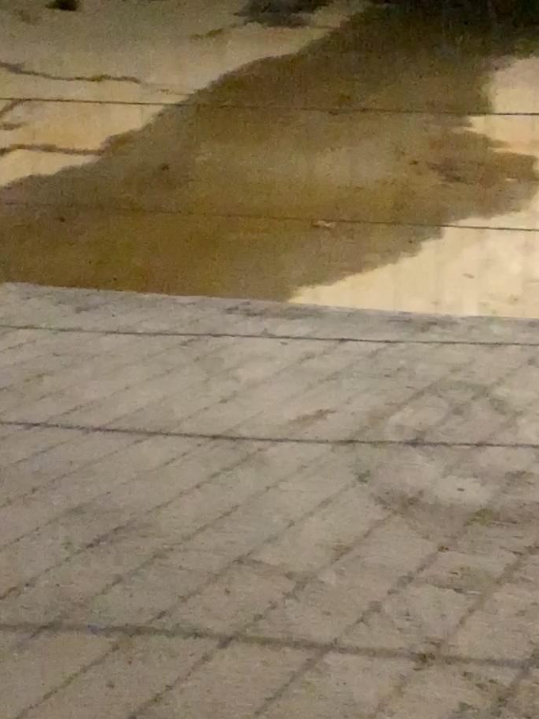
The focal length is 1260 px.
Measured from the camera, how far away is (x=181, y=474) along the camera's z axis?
253 centimetres

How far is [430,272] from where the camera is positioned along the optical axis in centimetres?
383

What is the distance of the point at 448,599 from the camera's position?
83.6 inches

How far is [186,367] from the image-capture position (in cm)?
294

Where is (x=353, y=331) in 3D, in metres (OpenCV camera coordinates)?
(0.20, -0.07, 3.03)

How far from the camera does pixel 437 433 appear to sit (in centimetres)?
260

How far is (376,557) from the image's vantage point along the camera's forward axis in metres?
2.24

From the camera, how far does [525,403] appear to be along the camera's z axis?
2665mm

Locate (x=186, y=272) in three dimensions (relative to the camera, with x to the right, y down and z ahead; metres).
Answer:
(-0.26, -0.27, 3.96)

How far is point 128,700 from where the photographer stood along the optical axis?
77.5 inches

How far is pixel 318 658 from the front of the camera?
2.02m
